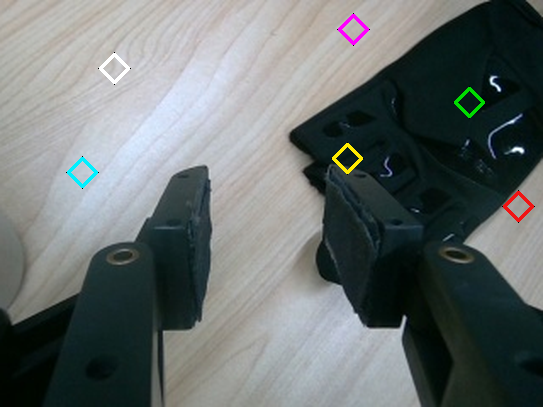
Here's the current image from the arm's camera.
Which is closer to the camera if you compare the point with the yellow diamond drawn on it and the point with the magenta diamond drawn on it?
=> Looks like the point with the yellow diamond drawn on it.
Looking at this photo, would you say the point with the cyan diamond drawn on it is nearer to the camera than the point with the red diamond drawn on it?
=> yes
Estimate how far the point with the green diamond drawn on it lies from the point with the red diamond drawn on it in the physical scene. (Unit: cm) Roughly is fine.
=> Somewhere around 6 cm.
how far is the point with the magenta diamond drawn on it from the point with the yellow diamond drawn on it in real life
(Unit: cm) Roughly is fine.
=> Around 10 cm, point to point.
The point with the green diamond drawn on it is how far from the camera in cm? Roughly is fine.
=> Looks like 21 cm.
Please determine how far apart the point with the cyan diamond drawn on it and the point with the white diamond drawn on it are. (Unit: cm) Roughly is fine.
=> 6 cm
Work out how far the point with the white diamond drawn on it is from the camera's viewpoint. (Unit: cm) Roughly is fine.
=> Close to 19 cm.
